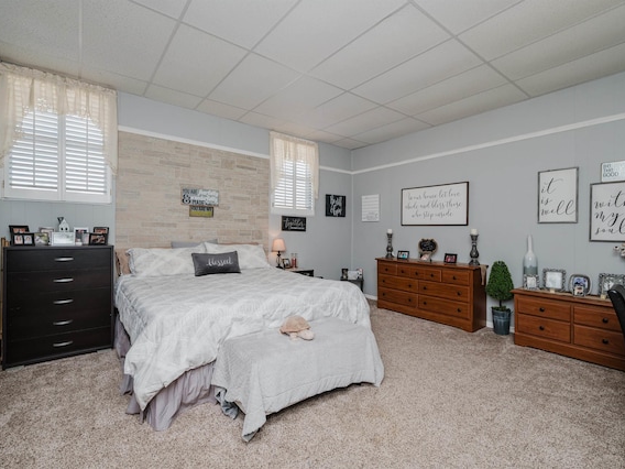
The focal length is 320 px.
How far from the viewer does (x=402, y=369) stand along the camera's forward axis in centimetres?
289

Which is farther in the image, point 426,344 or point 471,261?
point 471,261

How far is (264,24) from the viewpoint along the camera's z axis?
2.54 metres

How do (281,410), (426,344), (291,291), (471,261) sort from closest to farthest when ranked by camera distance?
(281,410)
(291,291)
(426,344)
(471,261)

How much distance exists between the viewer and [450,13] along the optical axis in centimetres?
241

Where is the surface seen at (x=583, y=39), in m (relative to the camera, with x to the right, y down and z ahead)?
(2.25, -1.63, 2.70)

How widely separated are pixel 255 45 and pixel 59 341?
3.32 meters

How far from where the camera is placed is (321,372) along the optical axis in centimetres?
227

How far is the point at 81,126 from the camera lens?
355 cm

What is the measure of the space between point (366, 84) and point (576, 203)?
8.73 ft

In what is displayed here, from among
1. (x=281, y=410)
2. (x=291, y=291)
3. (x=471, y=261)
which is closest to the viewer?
(x=281, y=410)

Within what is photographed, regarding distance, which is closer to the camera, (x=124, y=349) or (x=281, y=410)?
(x=281, y=410)

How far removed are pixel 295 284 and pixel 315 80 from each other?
2.22 m

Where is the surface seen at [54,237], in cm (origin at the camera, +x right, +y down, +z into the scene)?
(-262, 3, 313)

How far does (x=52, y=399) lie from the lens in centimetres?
227

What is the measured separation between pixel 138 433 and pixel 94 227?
101 inches

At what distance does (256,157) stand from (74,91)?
2382 millimetres

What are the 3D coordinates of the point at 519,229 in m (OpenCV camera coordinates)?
(2.59, -0.06, 4.03)

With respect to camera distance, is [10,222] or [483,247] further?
[483,247]

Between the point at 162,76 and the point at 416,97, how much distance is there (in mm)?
2926

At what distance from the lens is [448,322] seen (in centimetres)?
426

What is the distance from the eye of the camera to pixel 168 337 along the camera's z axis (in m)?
2.09

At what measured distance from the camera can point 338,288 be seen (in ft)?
10.1
